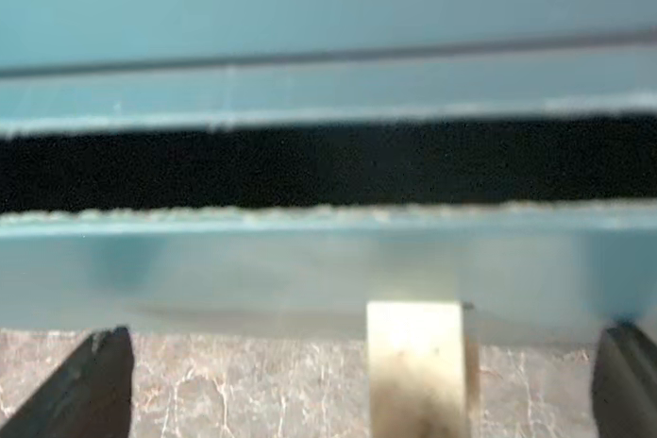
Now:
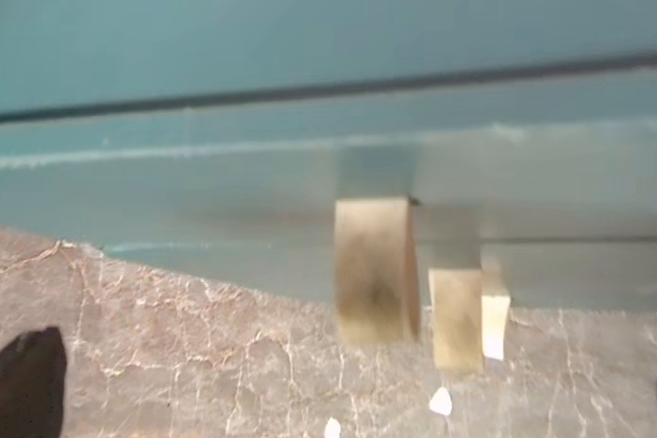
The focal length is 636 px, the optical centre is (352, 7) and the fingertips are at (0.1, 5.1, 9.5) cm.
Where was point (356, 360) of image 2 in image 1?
[299, 404]
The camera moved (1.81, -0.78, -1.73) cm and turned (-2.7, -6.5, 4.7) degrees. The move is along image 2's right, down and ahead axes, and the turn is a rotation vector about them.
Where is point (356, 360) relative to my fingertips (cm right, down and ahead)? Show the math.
Same point in image 1: (299, 404)
Lens distortion: small
Corrected for the turn = (299, 404) rotated by (2.7, 6.5, -4.7) degrees = (402, 363)
Parallax in x = 402 − 356 = 46 px
Pixels from centre = 402 − 352 = 50 px
Depth = (focal length × move right − pixels from centre × move ahead) / parallax = (636 × 1.81 − 50 × (-1.73)) / 46 = (1151.16 − (-86.5)) / 46 = 1237.66 / 46 = 26.9 cm
Right of the camera ≈ 0.2 cm
Down from the camera ≈ 13.9 cm
Offset = (right, down, depth) − fingertips = (0.2, 13.9, 26.9) − (0.1, 5.1, 9.5) = (0.1, 8.8, 17.4) cm
Between the fingers? no
